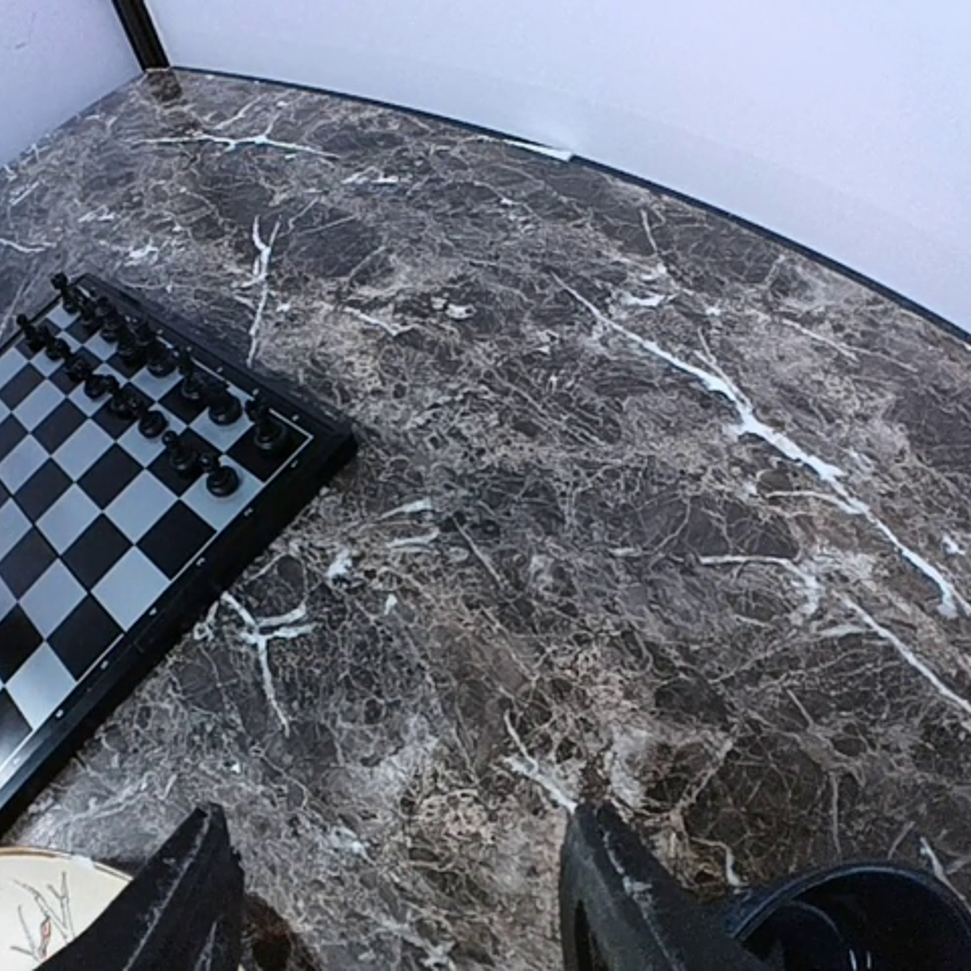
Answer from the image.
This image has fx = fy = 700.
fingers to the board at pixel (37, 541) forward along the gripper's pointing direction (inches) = 8.8
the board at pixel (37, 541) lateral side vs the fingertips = left
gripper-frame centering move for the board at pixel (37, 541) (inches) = 7.5 to the left, 3.2 down
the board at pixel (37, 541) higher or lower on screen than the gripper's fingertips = higher
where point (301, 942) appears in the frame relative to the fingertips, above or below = below
